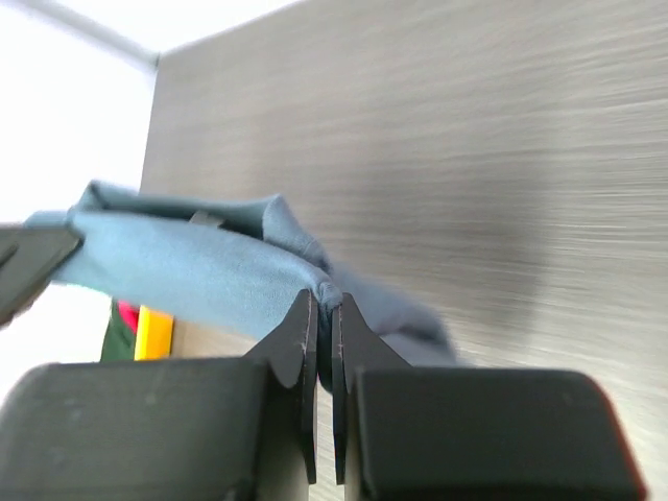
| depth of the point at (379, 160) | 45.1 cm. |
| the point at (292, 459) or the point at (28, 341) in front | The point at (292, 459). |
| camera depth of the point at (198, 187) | 65.9 cm. |
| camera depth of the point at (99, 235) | 23.7 cm. |
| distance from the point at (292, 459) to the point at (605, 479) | 5.3 cm. |
